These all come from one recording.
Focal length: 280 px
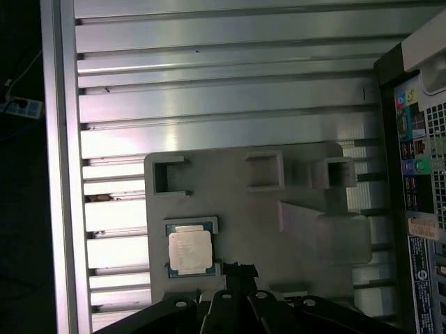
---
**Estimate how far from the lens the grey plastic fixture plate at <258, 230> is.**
~29.6 centimeters.

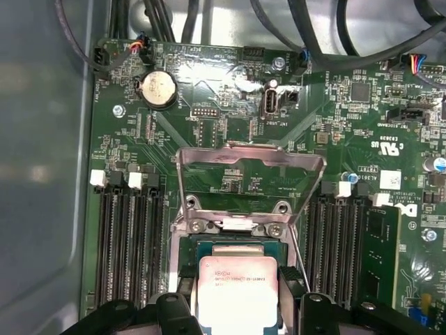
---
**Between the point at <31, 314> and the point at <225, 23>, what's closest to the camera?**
The point at <31, 314>.

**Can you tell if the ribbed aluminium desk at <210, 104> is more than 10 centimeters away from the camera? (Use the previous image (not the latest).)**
Yes.

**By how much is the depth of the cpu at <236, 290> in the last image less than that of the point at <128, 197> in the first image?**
15.6 centimeters.

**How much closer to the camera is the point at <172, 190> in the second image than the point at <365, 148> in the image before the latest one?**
14.3 centimeters.

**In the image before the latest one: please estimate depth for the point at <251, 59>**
~31.1 centimeters.

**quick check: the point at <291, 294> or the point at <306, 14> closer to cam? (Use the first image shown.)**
The point at <291, 294>.

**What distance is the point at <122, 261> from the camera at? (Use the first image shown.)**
~29.7 centimeters.

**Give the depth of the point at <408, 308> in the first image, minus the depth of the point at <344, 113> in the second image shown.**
12.0 centimeters.

